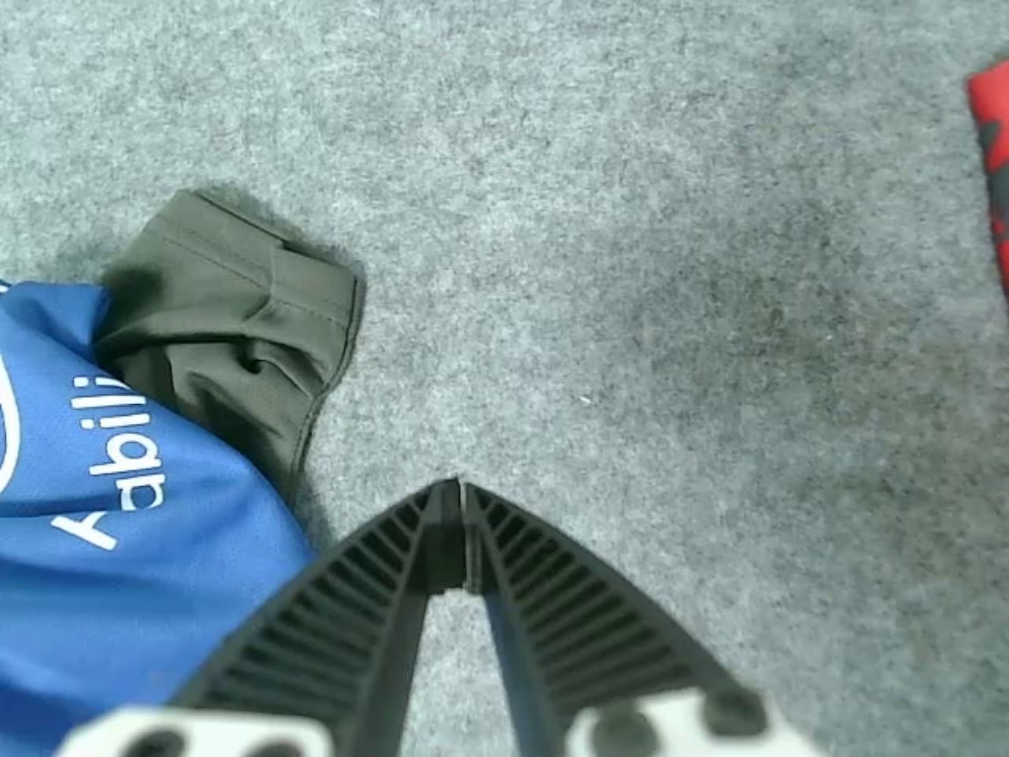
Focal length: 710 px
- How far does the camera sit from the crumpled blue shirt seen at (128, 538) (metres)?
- 0.201 m
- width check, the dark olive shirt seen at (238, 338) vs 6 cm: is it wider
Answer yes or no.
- yes
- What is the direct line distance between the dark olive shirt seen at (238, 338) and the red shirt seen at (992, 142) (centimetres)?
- 23.0 cm
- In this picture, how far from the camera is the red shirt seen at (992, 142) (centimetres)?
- 20.4 cm
